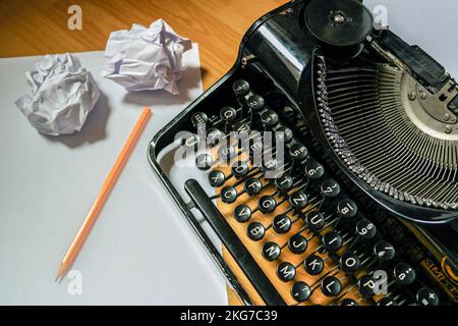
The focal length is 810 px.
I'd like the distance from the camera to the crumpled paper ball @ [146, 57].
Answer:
71.7 centimetres.
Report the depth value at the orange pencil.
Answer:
69.0 centimetres.
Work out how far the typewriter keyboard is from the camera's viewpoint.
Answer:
67.5 centimetres.
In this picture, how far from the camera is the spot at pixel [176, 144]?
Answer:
71.5 centimetres.
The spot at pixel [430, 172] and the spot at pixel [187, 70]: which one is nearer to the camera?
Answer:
The spot at pixel [430, 172].
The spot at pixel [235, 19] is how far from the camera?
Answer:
77.8 centimetres.
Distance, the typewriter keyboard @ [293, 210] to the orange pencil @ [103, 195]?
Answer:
16.2 centimetres.
